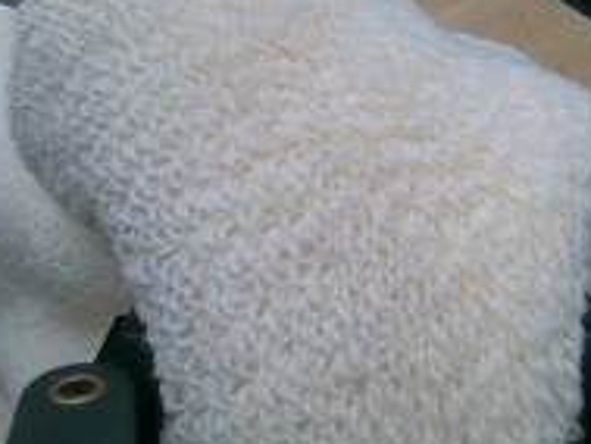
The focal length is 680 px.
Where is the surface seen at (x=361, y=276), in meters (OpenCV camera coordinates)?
(0.007, 0.006, 0.077)

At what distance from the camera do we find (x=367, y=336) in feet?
0.24

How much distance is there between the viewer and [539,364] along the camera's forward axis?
0.243 feet

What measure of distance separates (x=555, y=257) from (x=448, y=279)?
1.3 centimetres

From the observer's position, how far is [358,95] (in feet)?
0.28

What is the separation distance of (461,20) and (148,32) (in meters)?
0.55

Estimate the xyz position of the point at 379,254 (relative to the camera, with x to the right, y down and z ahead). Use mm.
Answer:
(10, 4, 77)

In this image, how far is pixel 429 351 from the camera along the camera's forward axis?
0.242ft

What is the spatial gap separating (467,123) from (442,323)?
0.03m

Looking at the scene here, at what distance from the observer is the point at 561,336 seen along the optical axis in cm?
7.6

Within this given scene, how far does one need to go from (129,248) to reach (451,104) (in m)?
0.04

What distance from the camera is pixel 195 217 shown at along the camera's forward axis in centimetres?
8.0

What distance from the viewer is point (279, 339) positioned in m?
0.07

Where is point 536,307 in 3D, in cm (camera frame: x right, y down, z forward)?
(2.7, 1.0, 7.6)

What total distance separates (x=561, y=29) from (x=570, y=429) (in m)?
0.57

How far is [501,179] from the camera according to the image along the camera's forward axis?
81 mm

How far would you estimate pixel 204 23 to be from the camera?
0.09m
